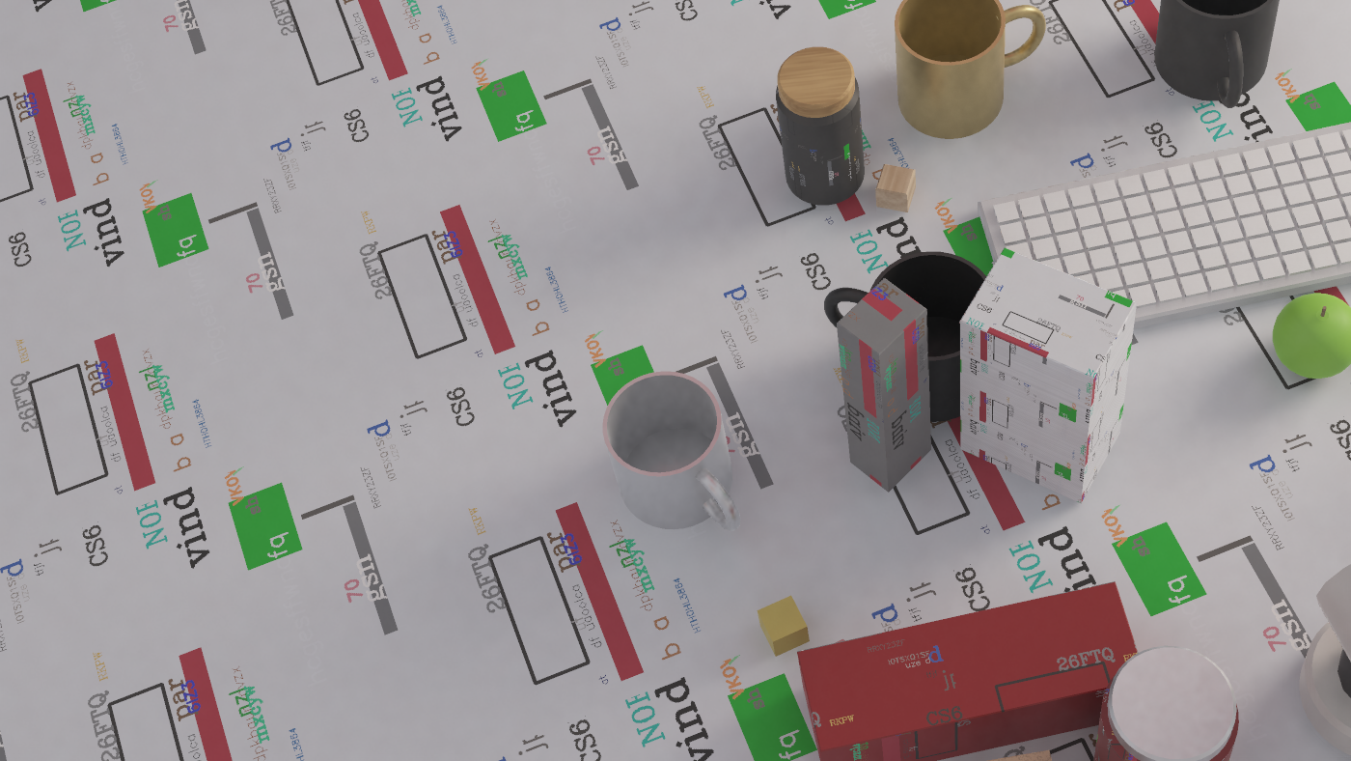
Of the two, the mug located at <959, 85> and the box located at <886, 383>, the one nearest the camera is the box.
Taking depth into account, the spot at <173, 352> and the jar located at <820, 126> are 0.52 m apart.
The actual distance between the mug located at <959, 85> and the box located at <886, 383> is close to 0.32 m.
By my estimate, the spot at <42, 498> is 1.61 m from the camera.
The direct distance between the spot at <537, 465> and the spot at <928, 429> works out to 0.28 m.
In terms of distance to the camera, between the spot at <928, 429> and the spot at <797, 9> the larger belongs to the spot at <797, 9>.
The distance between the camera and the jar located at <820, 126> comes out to 1.56 m.
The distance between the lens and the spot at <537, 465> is 1.57 m.
